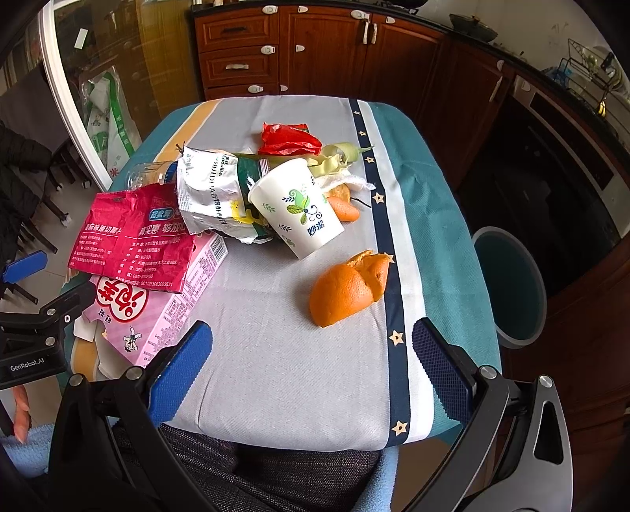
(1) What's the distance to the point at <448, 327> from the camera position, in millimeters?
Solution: It's 238 mm away.
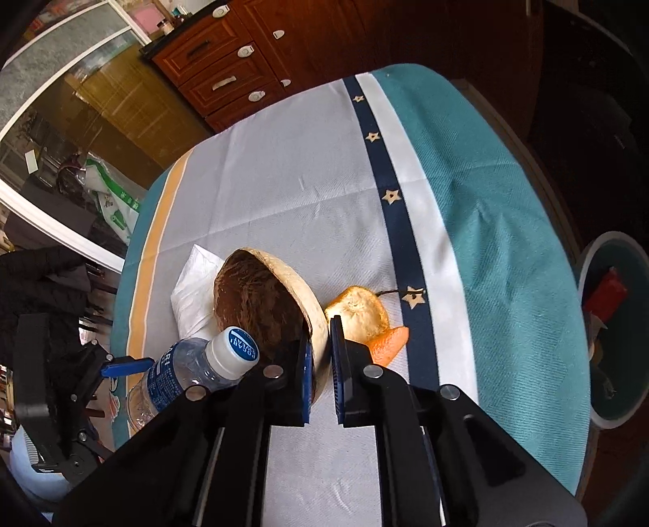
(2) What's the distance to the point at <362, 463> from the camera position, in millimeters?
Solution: It's 132 mm away.
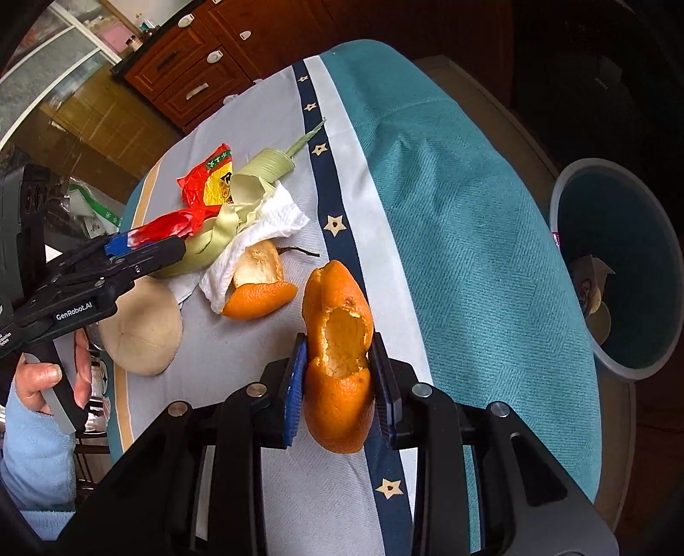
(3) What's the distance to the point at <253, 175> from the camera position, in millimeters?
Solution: It's 193 mm away.
